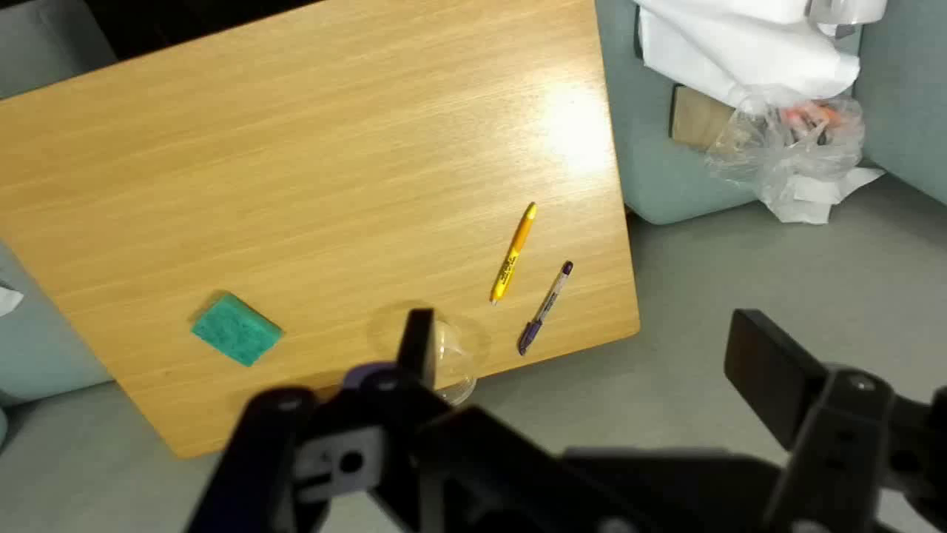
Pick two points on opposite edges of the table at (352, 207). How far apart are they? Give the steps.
True size ≈ 64.3 cm
Edges: (32, 278), (614, 150)
Size in the image = √((614 - 32)² + (278 - 150)²) = 596 px
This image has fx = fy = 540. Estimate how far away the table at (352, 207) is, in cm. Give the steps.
Depth = focal length · true size / size in the image = 540 · 64.3 / 596 = 58.3 cm
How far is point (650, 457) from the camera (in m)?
0.095
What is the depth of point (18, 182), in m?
0.533
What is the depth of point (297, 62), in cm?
50.4
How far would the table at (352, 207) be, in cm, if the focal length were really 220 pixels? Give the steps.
Depth = focal length · true size / size in the image = 220 · 64.3 / 596 = 23.7 cm
